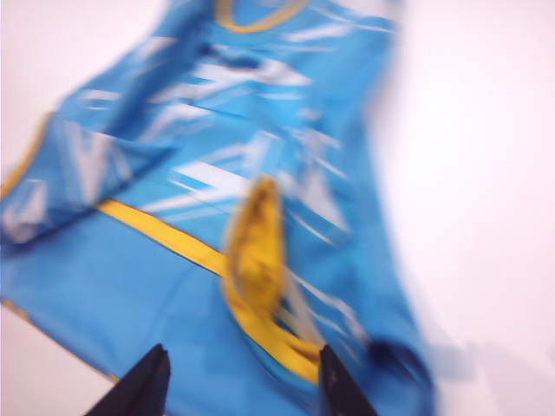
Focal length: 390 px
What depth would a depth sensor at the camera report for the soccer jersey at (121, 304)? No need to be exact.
around 0.32 meters
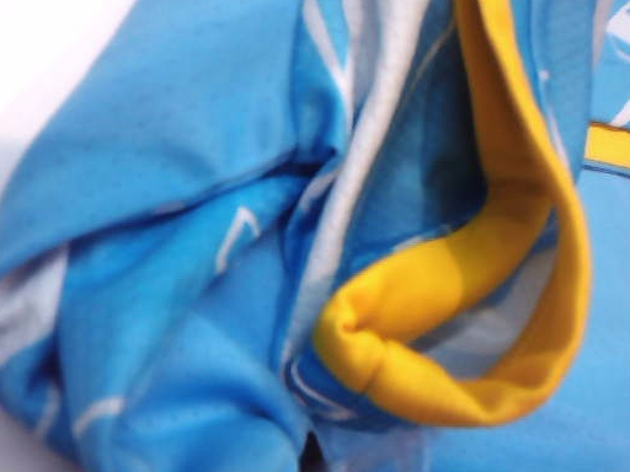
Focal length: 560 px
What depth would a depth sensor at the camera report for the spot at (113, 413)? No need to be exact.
around 0.08 meters
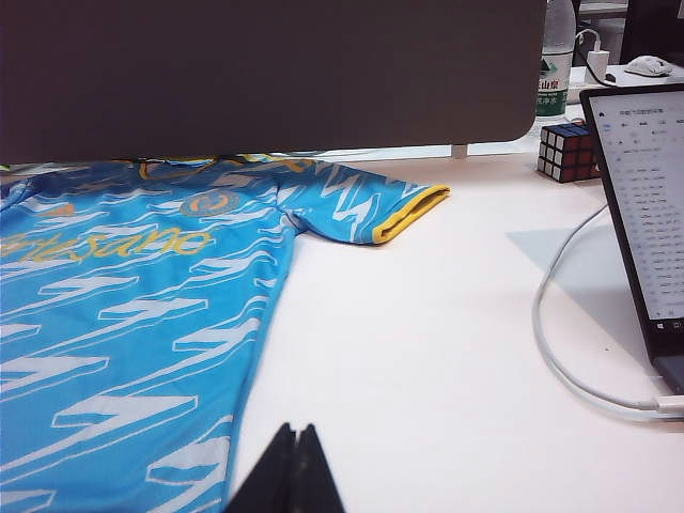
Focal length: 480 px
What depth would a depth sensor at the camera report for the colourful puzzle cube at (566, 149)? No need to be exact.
around 0.63 meters
